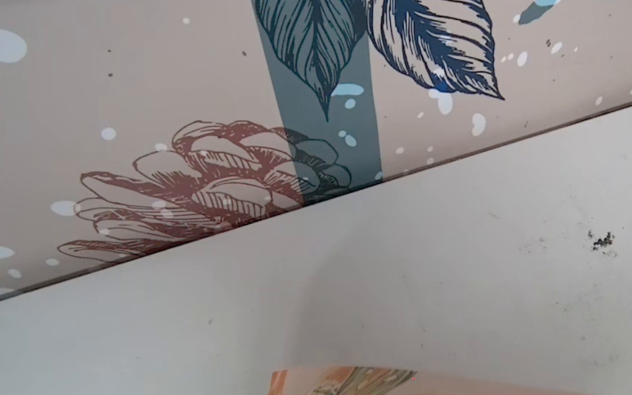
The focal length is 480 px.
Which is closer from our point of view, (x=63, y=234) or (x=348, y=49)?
(x=348, y=49)

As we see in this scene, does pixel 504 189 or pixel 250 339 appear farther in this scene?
pixel 504 189

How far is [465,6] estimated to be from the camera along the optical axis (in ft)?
1.359

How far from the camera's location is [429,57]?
17.44 inches

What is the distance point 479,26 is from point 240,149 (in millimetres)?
235

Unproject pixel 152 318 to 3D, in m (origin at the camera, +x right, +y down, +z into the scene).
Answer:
(-0.140, 0.104, 0.466)

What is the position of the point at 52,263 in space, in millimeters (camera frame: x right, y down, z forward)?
(-232, 61, 503)

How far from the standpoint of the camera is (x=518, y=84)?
49.2 centimetres

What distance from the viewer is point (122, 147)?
1.425 feet

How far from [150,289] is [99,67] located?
0.188 m

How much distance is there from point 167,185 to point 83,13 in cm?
15.2

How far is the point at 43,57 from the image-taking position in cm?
37.1

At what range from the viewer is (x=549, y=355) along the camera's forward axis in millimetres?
390

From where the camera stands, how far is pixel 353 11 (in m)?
0.397

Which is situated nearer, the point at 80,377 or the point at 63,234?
the point at 80,377

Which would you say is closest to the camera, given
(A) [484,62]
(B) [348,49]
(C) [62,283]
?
(B) [348,49]

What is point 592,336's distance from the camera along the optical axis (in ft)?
1.291

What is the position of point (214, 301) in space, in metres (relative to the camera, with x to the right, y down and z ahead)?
(-0.088, 0.091, 0.467)

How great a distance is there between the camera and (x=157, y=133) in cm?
43.2

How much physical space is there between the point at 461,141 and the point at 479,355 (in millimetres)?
227

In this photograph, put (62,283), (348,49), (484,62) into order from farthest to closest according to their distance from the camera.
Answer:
(62,283) → (484,62) → (348,49)

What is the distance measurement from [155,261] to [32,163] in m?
0.124

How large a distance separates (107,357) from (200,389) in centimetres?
8.6
